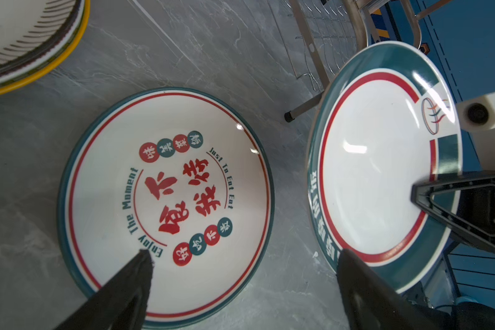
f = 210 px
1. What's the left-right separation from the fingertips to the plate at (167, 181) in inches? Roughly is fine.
left: 3
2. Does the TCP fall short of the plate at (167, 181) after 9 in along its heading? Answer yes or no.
No.
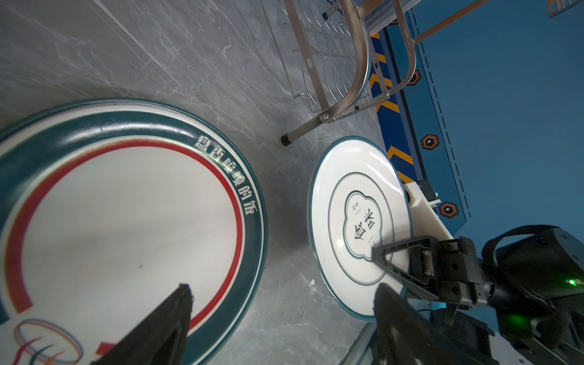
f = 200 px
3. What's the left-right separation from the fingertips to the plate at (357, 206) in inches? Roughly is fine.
right: 3
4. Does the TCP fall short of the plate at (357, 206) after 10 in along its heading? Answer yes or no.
No.
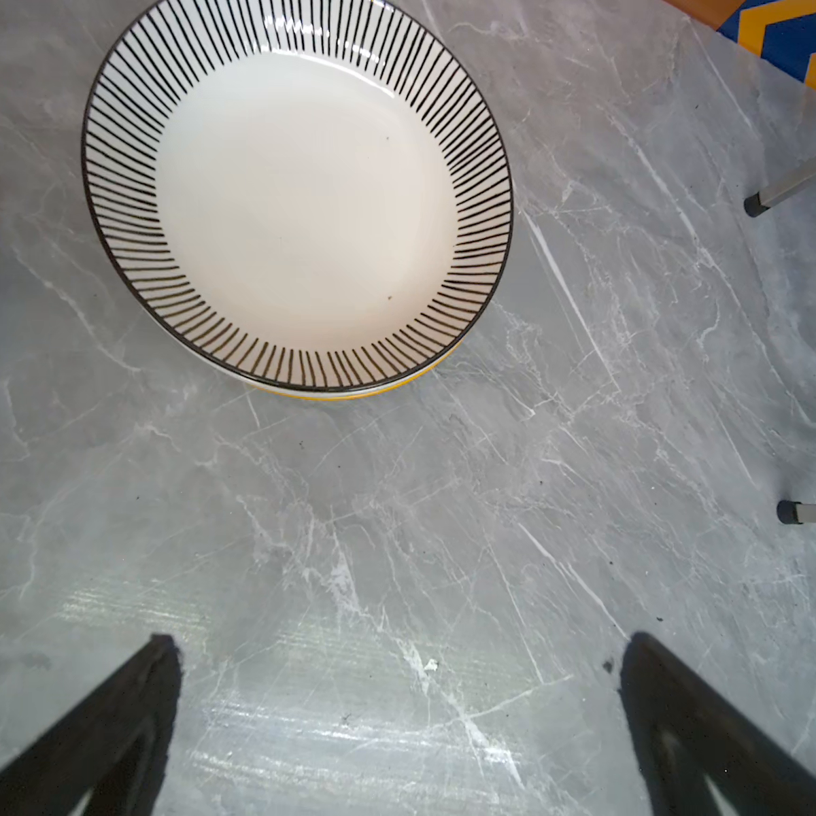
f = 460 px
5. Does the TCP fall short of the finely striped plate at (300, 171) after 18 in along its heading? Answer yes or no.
No.
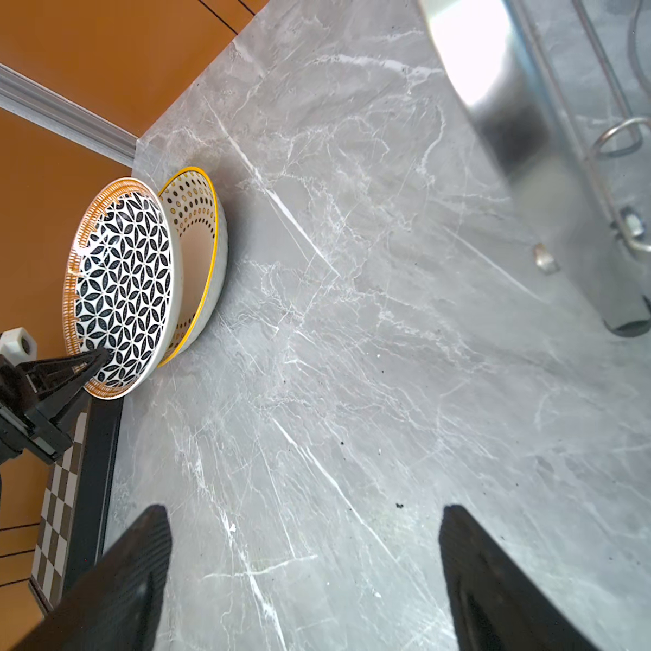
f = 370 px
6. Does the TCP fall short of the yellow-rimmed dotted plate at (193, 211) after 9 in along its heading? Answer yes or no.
Yes.
